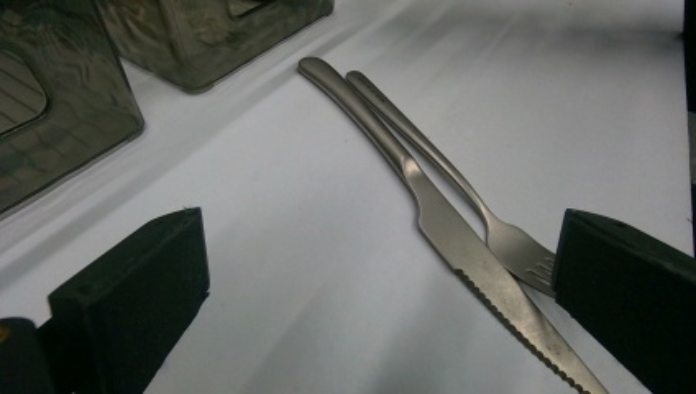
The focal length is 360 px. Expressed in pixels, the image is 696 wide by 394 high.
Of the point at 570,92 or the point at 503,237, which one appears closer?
the point at 503,237

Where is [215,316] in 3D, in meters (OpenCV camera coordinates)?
(-0.048, 0.044, 0.130)

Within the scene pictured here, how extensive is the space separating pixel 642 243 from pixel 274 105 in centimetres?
18.4

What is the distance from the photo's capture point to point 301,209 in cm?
16.4

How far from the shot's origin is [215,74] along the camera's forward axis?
210 millimetres

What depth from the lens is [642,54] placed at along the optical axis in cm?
28.8

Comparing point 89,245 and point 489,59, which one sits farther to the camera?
point 489,59

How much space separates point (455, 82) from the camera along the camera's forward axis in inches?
9.43

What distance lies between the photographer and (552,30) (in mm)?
303

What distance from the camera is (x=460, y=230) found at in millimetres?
161

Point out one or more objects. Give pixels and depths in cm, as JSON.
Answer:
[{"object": "knife", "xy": [460, 247], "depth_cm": 15.5}, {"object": "fork", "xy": [512, 247], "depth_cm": 15.8}]

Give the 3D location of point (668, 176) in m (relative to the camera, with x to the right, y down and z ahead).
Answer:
(0.182, -0.011, 0.199)

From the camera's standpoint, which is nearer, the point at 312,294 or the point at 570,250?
the point at 570,250

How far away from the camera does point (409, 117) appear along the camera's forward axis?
0.698 feet

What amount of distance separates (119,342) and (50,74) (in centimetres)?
12.8

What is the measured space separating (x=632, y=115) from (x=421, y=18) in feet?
0.561

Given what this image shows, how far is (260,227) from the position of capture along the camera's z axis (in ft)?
0.512

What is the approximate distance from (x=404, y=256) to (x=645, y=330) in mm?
94
